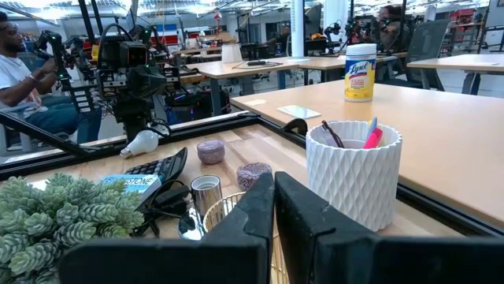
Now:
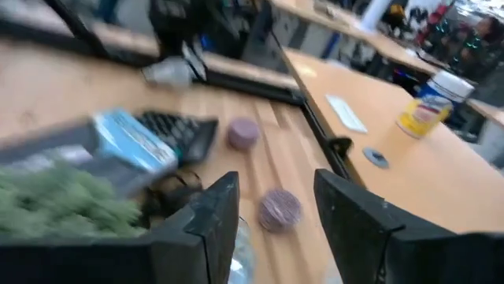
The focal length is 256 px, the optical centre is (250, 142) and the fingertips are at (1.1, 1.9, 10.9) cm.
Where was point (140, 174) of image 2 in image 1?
[136, 197]
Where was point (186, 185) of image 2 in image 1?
[174, 190]
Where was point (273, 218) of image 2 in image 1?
[247, 179]
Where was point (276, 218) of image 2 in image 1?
[249, 178]
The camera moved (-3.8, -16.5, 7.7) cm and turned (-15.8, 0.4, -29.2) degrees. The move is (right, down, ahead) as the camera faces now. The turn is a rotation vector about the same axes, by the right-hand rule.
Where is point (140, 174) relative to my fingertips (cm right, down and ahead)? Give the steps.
Match in image 1: (136, 197)
Lens distortion: small
With the camera's turn undone = (136, 197) rotated by (15.8, -0.4, 29.2) degrees = (138, 65)
Disparity in y = 65 − 174 = -109 px
Pixels from centre = 65 − 142 = -77 px
Depth = (focal length × move down − pixels from centre × move ahead) ÷ disparity = (256 × (-16.5) − (-77) × 7.7) ÷ (-109) = (-4224 − (-592.9)) ÷ (-109) = -3631.1 ÷ (-109) = 33.3 cm
Right of the camera = (x − centre x) × depth ÷ focal length = (140 − 250) × 33.3 ÷ 256 = -14.3 cm
Down from the camera = (y − centre y) × depth ÷ focal length = (174 − 142) × 33.3 ÷ 256 = 4.2 cm
Offset = (right, down, depth) − fingertips = (-14.3, 4.2, 33.3) − (1.1, 1.9, 10.9) = (-15.4, 2.3, 22.4) cm
Is that point where the fingertips would close? no
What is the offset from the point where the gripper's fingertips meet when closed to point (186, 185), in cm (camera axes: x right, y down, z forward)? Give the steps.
Match in image 1: (174, 190)
Lens distortion: small
With the camera's turn undone = (174, 190) rotated by (15.8, -0.4, 29.2) degrees = (175, 78)
Disparity in y = 78 − 185 = -107 px
Pixels from centre = 78 − 142 = -64 px
Depth = (focal length × move down − pixels from centre × move ahead) ÷ disparity = (256 × (-16.5) − (-64) × 7.7) ÷ (-107) = (-4224 − (-492.8)) ÷ (-107) = -3731.2 ÷ (-107) = 34.9 cm
Right of the camera = (x − centre x) × depth ÷ focal length = (186 − 250) × 34.9 ÷ 256 = -8.7 cm
Down from the camera = (y − centre y) × depth ÷ focal length = (185 − 142) × 34.9 ÷ 256 = 5.9 cm
Offset = (right, down, depth) − fingertips = (-8.7, 5.9, 34.9) − (1.1, 1.9, 10.9) = (-9.8, 4.0, 24.0) cm
Is that point where the fingertips would close? no
